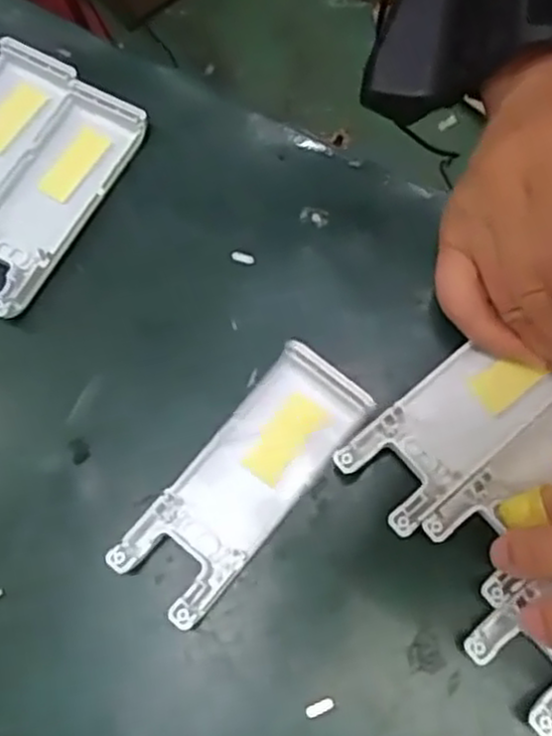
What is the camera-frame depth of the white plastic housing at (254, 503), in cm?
27.8
